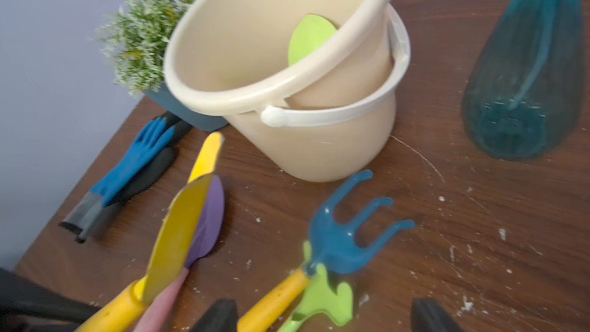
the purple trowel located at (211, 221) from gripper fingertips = 0.323 meters
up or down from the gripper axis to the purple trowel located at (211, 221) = down
